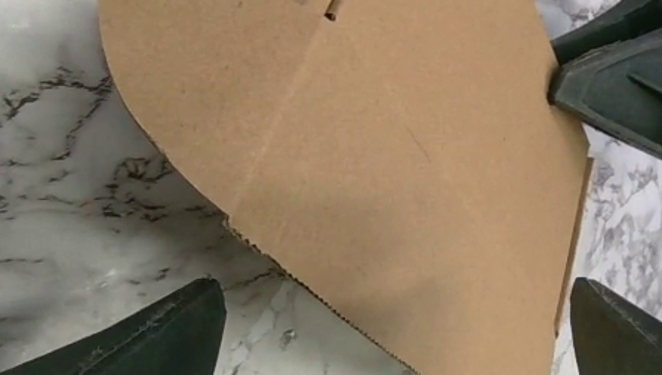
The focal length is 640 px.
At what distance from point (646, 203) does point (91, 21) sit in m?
0.529

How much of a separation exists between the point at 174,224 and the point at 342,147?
0.065 metres

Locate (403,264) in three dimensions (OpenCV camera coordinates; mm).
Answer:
(18, 19, 158)

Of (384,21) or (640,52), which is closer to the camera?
(384,21)

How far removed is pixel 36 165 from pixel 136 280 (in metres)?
0.038

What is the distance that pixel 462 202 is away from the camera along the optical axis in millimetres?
183

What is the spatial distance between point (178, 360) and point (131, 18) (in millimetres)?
62

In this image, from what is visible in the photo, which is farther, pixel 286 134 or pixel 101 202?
pixel 101 202

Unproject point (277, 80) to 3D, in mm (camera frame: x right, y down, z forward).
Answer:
(-9, -20, 123)

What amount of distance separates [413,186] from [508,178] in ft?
0.213

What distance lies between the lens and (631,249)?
534 millimetres

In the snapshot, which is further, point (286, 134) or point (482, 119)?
point (482, 119)

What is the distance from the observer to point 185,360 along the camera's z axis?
0.422 feet

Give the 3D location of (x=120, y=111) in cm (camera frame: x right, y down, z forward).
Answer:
(-5.0, -1.8, 16.7)

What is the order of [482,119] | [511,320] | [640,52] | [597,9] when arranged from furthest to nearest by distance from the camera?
[597,9], [640,52], [511,320], [482,119]

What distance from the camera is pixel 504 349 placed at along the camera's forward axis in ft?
0.699

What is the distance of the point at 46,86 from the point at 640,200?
513 millimetres

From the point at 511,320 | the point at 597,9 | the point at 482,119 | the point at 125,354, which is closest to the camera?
the point at 125,354

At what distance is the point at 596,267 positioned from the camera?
1.508 ft

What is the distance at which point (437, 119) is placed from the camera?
169mm

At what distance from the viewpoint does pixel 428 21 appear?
0.164 metres

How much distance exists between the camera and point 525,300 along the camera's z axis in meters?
0.228

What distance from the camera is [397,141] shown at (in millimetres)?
153
